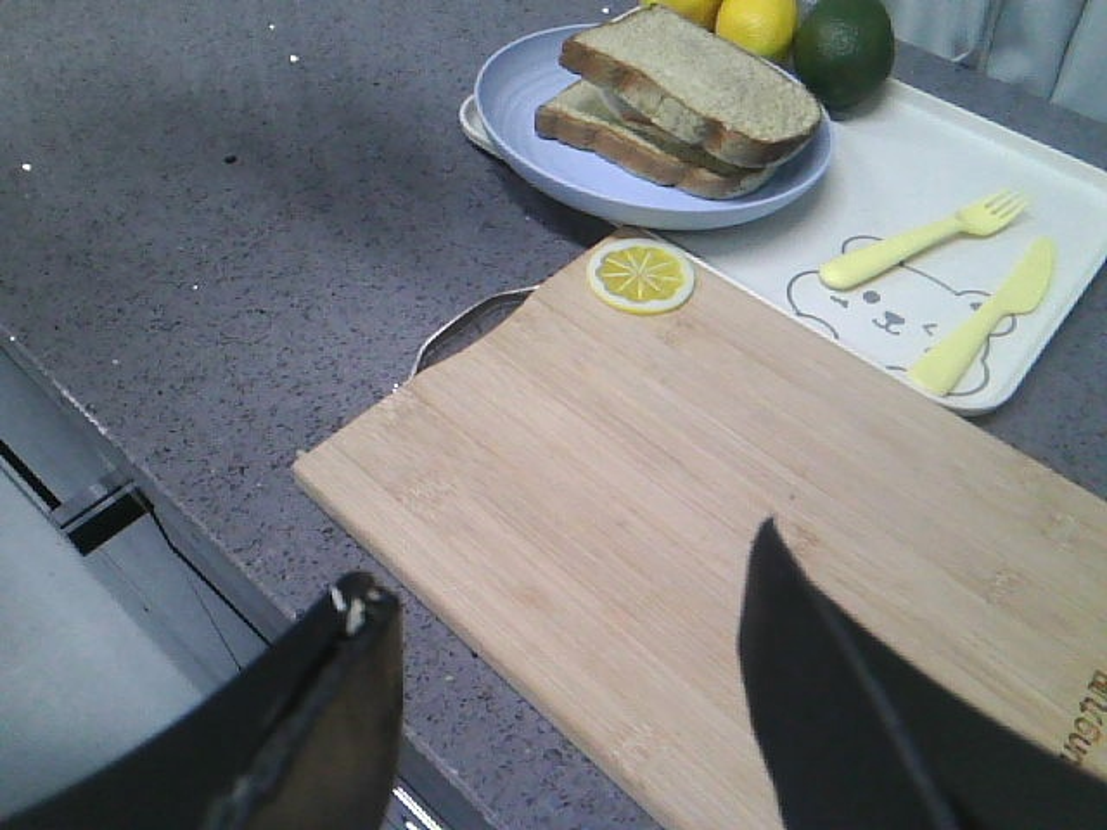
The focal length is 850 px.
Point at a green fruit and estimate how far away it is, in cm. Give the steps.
Position in the image: (843, 47)
Opposite edges: (793, 54), (893, 54)
Size in the image = 893 - 793 = 100 px
Physical size ≈ 6.5 cm
Distance from the camera = focal length · physical size / size in the image = 850 · 6.5 / 100 = 55.2 cm
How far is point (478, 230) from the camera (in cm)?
50.9
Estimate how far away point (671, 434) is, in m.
0.397
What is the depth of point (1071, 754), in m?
0.312
